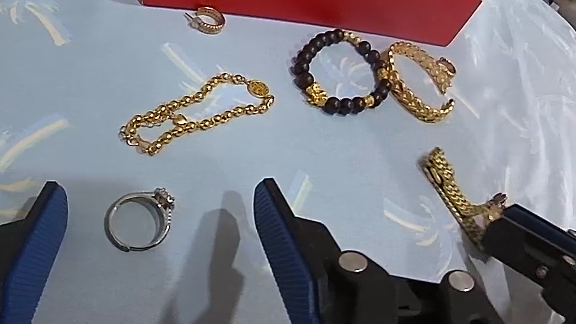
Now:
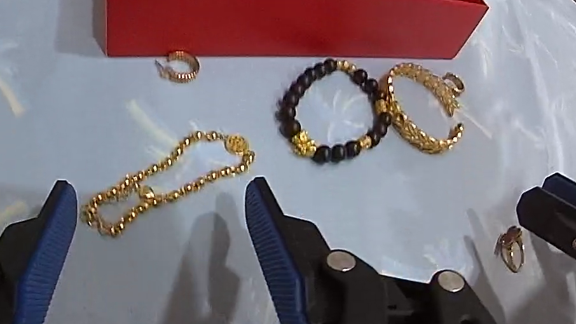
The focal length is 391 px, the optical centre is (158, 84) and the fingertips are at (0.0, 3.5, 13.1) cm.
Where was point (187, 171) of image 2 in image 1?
[215, 105]
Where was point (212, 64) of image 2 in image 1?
[236, 20]
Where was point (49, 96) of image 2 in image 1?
[89, 34]
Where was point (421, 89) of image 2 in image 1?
[417, 67]
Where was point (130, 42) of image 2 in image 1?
out of view
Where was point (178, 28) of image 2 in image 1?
out of view
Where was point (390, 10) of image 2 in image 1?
out of view
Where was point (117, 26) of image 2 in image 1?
out of view
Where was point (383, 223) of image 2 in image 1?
[383, 172]
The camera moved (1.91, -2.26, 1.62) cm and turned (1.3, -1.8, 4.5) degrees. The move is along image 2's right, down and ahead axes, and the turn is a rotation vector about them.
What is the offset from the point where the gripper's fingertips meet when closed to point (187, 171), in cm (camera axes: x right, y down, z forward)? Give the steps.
In image 1: (215, 105)
Lens distortion: small
Corrected for the turn = (215, 105) rotated by (-1.3, 1.8, -4.5) degrees = (230, 109)
Parallax in y = 109 - 171 = -62 px
Pixels from centre = 109 - 84 = 25 px
Depth = (focal length * move down - pixels from centre * move ahead) / parallax = (391 * (-2.26) - 25 * 1.62) / (-62) = (-883.66 - 40.5) / (-62) = -924.16 / (-62) = 14.9 cm
Right of the camera = (x - centre x) * depth / focal length = (187 - 158) * 14.9 / 391 = 1.1 cm
Down from the camera = (y - centre y) * depth / focal length = (171 - 84) * 14.9 / 391 = 3.3 cm
From the fingertips = (right, down, depth) - fingertips = (1.1, 3.3, 14.9) - (0.0, 3.5, 13.1) = (1.1, -0.2, 1.8) cm
Would the fingertips close on that exact spot? no
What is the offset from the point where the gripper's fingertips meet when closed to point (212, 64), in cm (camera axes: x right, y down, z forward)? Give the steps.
In image 1: (236, 20)
Lens distortion: small
Corrected for the turn = (236, 20) rotated by (-1.3, 1.8, -4.5) degrees = (244, 22)
Parallax in y = 22 - 64 = -42 px
Pixels from centre = 22 - 84 = -62 px
Depth = (focal length * move down - pixels from centre * move ahead) / parallax = (391 * (-2.26) - (-62) * 1.62) / (-42) = (-883.66 - (-100.44)) / (-42) = -783.22 / (-42) = 18.6 cm
Right of the camera = (x - centre x) * depth / focal length = (212 - 158) * 18.6 / 391 = 2.6 cm
Down from the camera = (y - centre y) * depth / focal length = (64 - 84) * 18.6 / 391 = -1.0 cm
From the fingertips = (right, down, depth) - fingertips = (2.6, -1.0, 18.6) - (0.0, 3.5, 13.1) = (2.6, -4.5, 5.5) cm
Would the fingertips close on that exact spot? no
